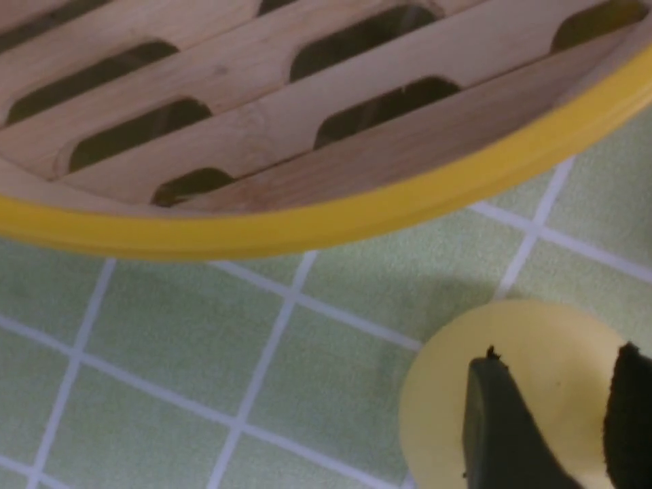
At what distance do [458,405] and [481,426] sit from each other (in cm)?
4.4

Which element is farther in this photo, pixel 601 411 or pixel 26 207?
pixel 601 411

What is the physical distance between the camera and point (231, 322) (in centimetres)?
16.5

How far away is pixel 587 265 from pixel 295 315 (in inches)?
2.93

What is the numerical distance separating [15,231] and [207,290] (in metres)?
0.069

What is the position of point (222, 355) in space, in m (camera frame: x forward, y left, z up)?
(0.166, 0.028, -0.030)

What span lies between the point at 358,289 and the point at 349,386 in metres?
0.027

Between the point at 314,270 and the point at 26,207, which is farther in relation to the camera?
the point at 314,270

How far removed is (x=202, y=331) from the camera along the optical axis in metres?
0.166

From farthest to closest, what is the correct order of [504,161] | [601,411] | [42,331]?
[42,331] → [601,411] → [504,161]

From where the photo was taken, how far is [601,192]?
0.497ft

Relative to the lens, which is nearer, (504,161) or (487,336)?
(504,161)

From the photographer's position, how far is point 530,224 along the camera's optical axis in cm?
15.3

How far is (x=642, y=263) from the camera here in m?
0.153

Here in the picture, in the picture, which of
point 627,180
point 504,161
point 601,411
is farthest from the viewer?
point 627,180

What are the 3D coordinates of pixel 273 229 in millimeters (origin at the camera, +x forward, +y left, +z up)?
(95, 8, 2)

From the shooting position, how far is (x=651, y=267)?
0.500 ft

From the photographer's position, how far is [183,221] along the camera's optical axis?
9.7 centimetres

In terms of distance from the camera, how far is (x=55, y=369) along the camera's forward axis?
0.564 feet

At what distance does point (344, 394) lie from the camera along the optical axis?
0.540 ft

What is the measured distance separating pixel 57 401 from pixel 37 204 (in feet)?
0.308

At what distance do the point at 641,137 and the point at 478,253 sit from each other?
0.046m

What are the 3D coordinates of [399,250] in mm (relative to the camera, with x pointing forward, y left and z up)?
(157, -19, -2)
